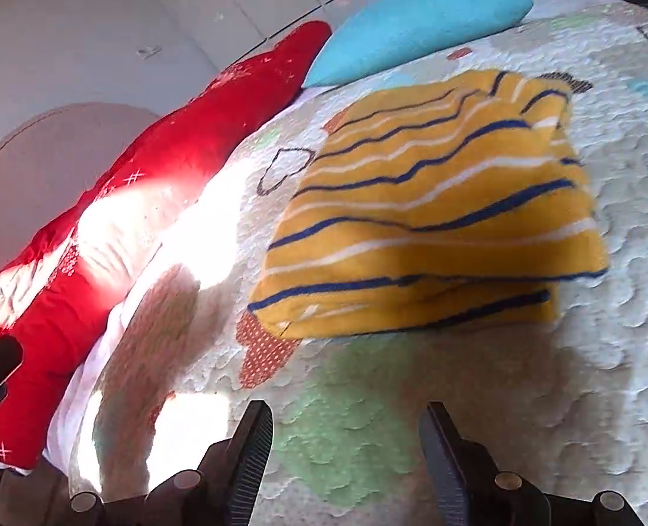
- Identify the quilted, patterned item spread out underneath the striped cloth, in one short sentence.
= It is a quilted bedspread.
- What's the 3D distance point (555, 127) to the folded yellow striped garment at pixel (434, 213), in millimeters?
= 92
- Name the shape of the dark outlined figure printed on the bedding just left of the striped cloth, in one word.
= Heart
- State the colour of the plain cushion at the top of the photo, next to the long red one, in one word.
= Blue
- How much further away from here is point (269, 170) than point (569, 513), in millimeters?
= 511
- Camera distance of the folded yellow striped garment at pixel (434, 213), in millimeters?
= 179
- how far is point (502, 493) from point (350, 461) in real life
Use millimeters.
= 112
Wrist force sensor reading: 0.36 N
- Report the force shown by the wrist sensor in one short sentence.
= The wrist force sensor reads 0.36 N.
